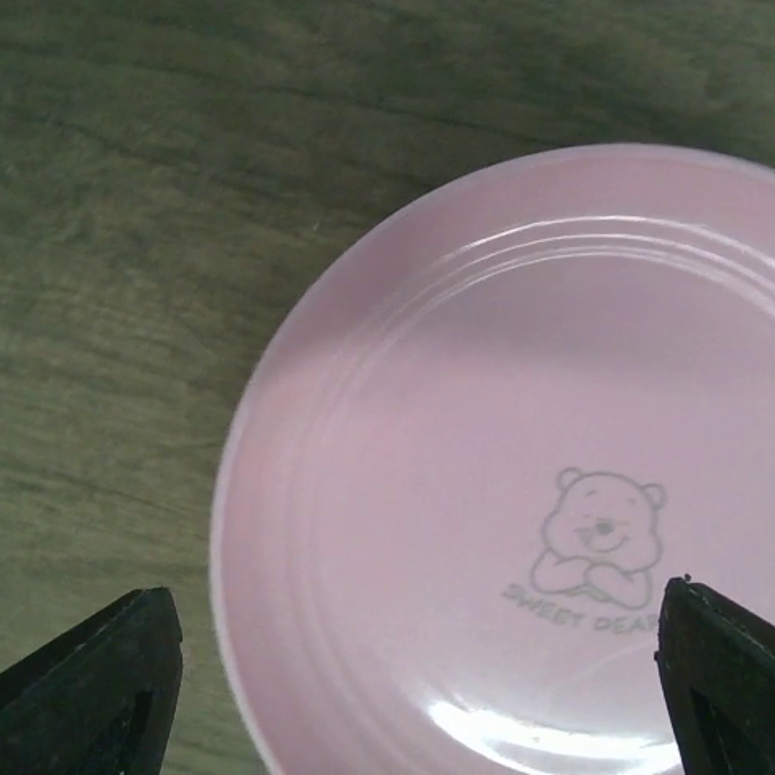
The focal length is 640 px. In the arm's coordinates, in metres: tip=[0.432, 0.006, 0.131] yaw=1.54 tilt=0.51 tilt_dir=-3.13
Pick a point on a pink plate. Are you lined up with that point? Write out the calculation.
Pink plate: pixel (604, 372)
Where the gripper would land: (426, 542)
Gap right in the picture: about 0.050 m
Gap up in the picture: about 0.046 m
Picture right, in the arm's axes = (cos(yaw), sin(yaw)) = (cos(1.54), sin(1.54)) = (0.031, 1.000)
Picture up, in the arm's axes = (-sin(yaw), cos(yaw)) = (-1.000, 0.031)
Move = gap right * picture right + gap up * picture up = 0.050 * (0.031, 1.000) + 0.046 * (-1.000, 0.031) = (-0.044, 0.051) m
New position = tip + move = (0.432, 0.006) + (-0.044, 0.051) = (0.388, 0.057) m
Distance to move = sqrt((-0.044)^2 + 0.051^2) = 0.067 m
Lined up (within 0.02 m)? 0.067 >= 0.02, so no
